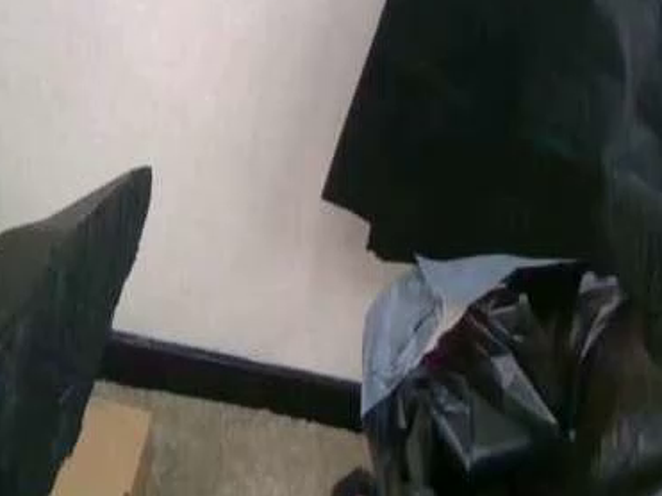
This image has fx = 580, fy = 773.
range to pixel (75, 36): 50 centimeters
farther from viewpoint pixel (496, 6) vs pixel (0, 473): Pixel (496, 6)
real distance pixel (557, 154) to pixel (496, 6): 11 centimeters
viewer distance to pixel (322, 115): 54 centimeters
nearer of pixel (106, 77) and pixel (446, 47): Pixel (446, 47)
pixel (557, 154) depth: 48 centimeters
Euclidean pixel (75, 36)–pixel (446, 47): 32 centimeters
